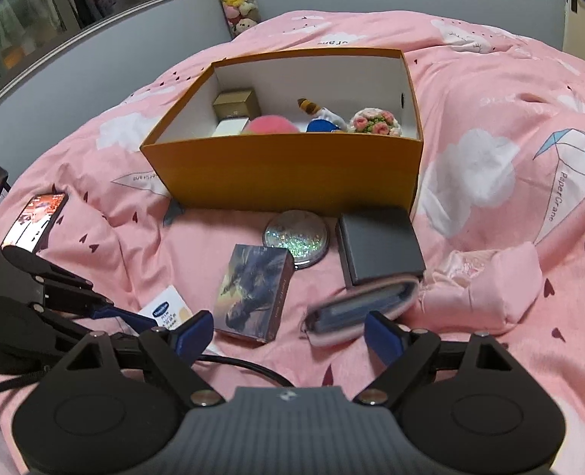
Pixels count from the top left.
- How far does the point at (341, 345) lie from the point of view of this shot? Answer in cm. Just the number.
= 21.5
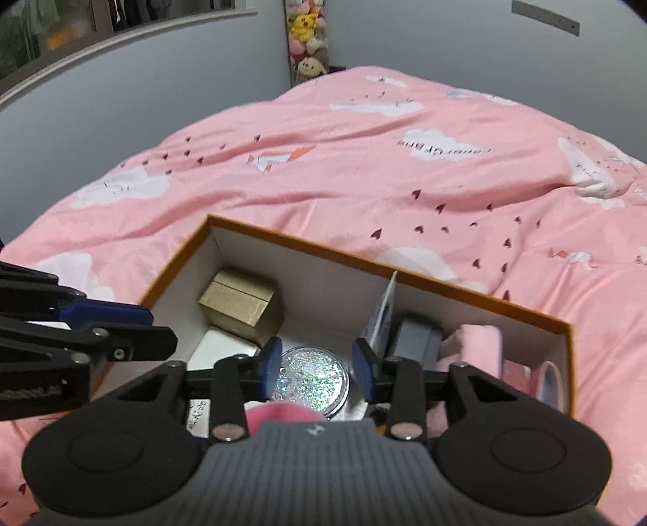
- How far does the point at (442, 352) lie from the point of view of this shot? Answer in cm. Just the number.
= 18.8
